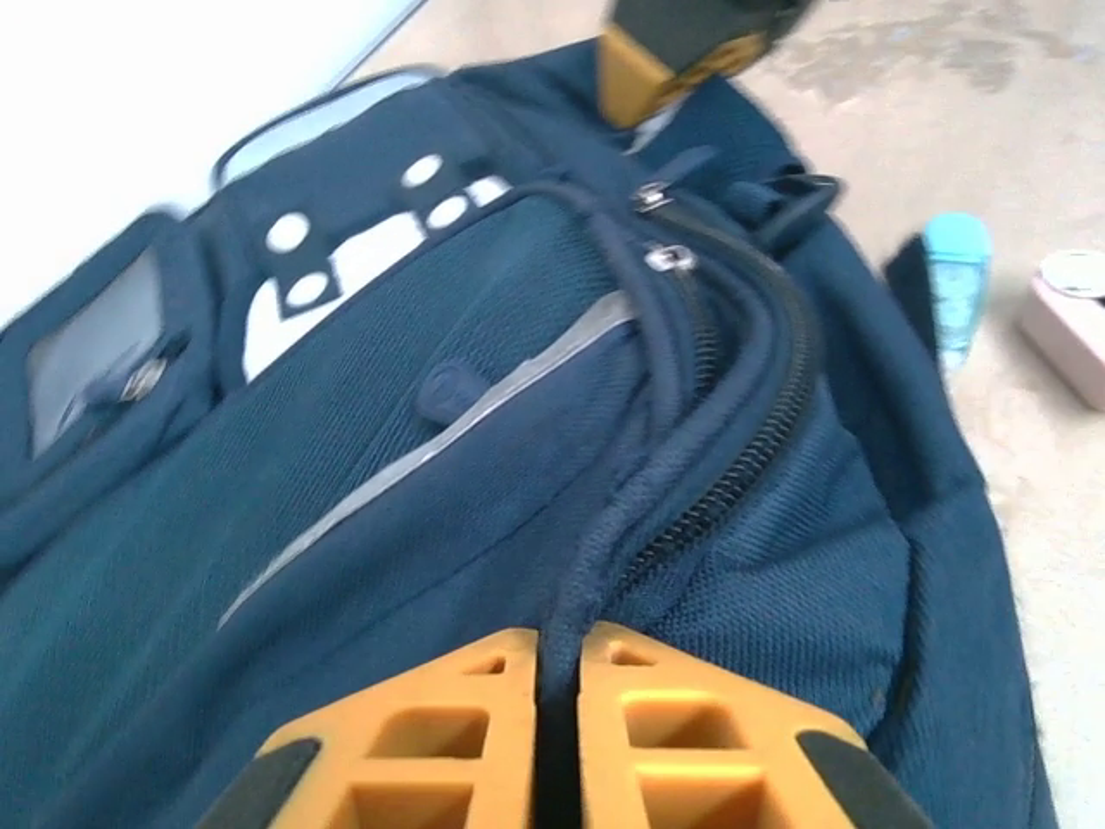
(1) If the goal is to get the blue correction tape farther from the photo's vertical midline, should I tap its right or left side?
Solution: left
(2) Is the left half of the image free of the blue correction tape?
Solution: yes
